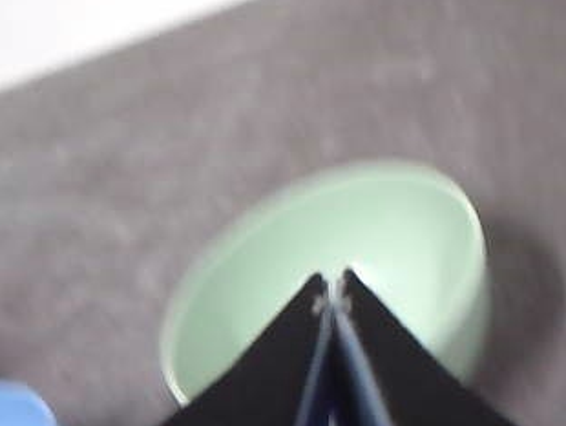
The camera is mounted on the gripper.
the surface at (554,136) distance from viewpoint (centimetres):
42.8
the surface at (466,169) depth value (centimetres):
44.0
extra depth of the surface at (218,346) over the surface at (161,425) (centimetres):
27.1
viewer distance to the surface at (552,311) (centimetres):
33.8
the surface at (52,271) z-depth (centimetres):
56.3
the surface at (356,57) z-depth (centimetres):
61.5
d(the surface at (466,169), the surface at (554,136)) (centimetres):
4.9
